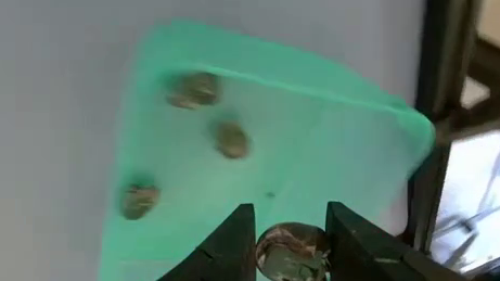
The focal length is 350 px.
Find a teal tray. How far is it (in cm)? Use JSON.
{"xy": [341, 139], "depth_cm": 21.2}
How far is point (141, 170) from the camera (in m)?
0.197
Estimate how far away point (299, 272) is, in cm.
9.9
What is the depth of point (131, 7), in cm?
14.6
